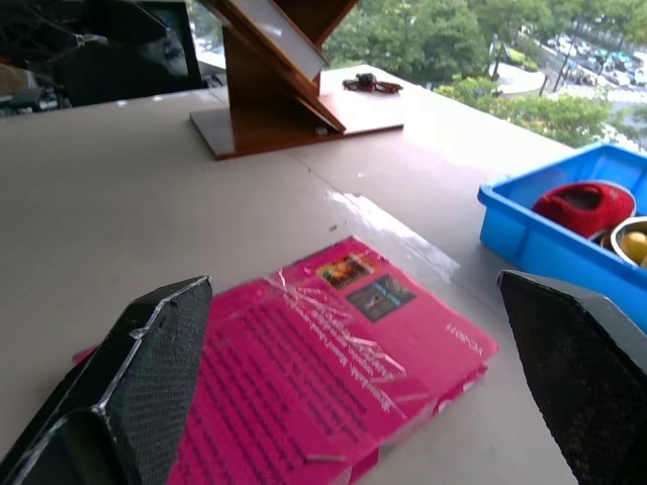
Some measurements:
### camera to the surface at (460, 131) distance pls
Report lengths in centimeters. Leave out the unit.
61.7

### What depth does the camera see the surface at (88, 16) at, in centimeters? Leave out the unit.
27.9

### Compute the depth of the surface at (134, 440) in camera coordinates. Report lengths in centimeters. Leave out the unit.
6.2

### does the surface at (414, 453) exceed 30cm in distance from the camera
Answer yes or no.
no

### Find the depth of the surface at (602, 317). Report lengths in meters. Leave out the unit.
0.068

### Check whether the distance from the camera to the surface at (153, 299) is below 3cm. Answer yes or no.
no

